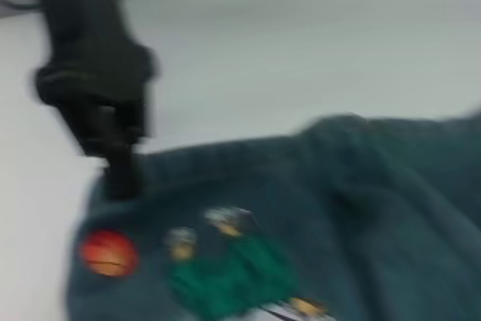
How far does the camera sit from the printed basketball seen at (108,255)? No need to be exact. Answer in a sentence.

The depth of the printed basketball seen at (108,255) is 42 centimeters.

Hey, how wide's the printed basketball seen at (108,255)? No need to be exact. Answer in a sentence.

The true width of the printed basketball seen at (108,255) is 3 centimeters.

